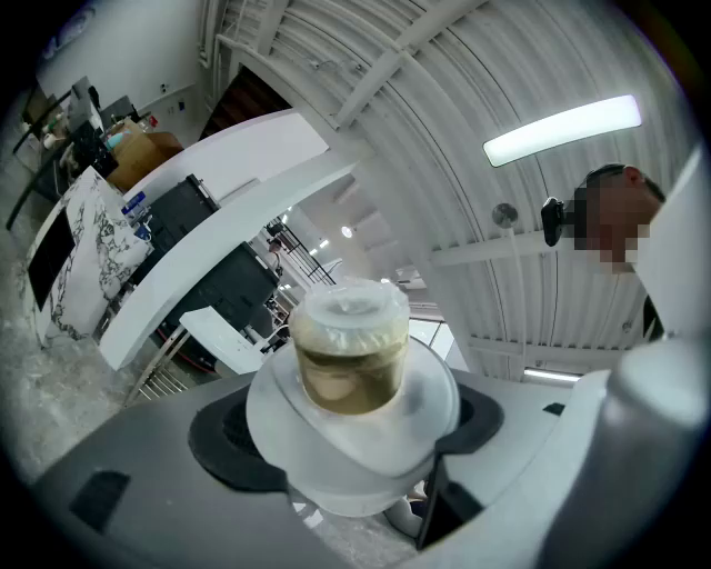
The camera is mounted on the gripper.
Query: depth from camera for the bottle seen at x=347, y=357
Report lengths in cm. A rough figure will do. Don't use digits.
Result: Six centimetres.
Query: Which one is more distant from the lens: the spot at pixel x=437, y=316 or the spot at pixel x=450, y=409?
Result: The spot at pixel x=437, y=316.
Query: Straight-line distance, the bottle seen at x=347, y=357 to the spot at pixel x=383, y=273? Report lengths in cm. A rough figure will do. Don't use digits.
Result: Seven hundred twenty-eight centimetres.
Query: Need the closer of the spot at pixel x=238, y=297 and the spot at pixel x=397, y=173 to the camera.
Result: The spot at pixel x=238, y=297.
